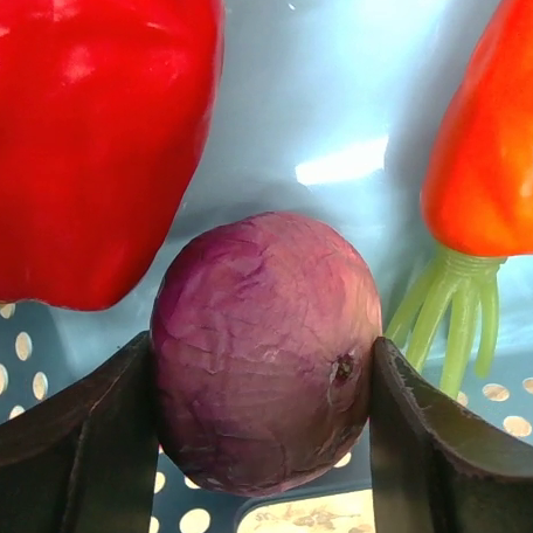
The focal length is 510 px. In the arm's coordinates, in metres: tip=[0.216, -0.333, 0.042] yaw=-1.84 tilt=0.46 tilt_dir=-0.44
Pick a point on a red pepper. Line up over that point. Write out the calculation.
Red pepper: at (14, 91)
Where the gripper would land: (270, 343)
Offset right in the image: about -0.043 m
Offset up in the image: about 0.073 m
Image right, in the arm's axes = (cos(yaw), sin(yaw)) = (cos(-1.84), sin(-1.84)) = (-0.266, -0.964)
Image up, in the arm's axes = (-sin(yaw), cos(yaw)) = (0.964, -0.266)
Move = offset right * image right + offset up * image up = -0.043 * (-0.266, -0.964) + 0.073 * (0.964, -0.266) = (0.082, 0.022) m
Target = tip + move = (0.216, -0.333) + (0.082, 0.022) = (0.298, -0.311) m
Length of the move = sqrt(0.082^2 + 0.022^2) = 0.085 m
Lined up before the move (within 0.02 m)? 0.085 >= 0.02, so no
